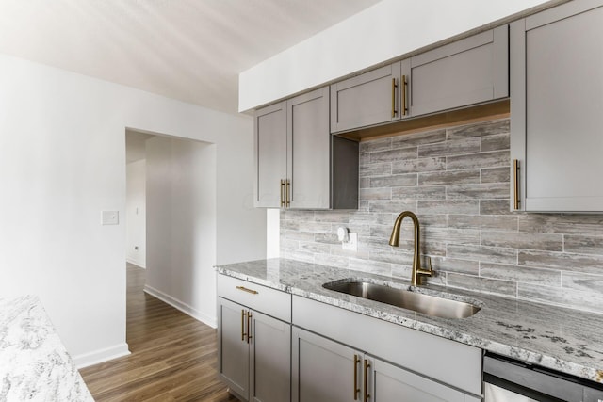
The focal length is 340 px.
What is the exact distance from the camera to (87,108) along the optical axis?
282cm

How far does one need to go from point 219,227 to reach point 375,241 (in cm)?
211

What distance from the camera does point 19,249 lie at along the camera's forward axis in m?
2.49

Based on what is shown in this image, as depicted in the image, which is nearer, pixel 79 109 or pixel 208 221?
pixel 79 109

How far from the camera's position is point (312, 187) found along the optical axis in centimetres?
221

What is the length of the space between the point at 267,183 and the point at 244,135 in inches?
66.1

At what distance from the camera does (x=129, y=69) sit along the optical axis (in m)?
2.65

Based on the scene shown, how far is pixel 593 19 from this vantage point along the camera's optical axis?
1207 mm

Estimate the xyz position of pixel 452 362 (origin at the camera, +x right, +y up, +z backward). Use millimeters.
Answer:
(544, -583, -1218)

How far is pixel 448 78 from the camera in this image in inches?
61.8

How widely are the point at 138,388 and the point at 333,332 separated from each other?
1738 mm

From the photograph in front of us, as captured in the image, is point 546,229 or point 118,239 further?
point 118,239

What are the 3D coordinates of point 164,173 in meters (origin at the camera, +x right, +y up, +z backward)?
(-1.90, 0.38, -4.68)

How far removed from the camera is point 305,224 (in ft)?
8.68

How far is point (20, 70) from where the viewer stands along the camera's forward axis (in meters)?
2.51

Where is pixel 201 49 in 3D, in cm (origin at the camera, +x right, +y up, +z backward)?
(-69, 104, -231)

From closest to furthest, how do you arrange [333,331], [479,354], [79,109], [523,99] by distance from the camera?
[479,354]
[523,99]
[333,331]
[79,109]

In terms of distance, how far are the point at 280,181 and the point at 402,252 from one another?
968mm

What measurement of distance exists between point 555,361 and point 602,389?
0.11 meters

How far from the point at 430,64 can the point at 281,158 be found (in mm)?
1157

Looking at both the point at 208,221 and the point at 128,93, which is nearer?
the point at 128,93

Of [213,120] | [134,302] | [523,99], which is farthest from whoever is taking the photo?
[134,302]

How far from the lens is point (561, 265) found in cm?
150
